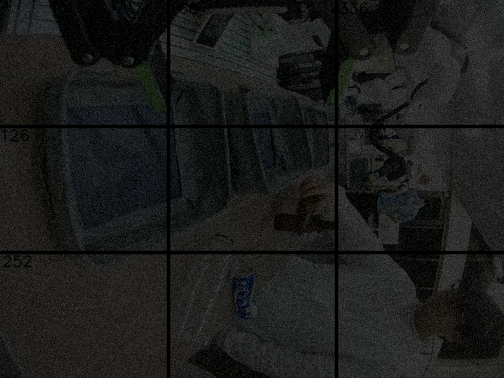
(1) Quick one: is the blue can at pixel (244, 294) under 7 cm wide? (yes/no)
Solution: yes
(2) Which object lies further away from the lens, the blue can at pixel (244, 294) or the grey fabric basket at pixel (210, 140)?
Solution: the blue can
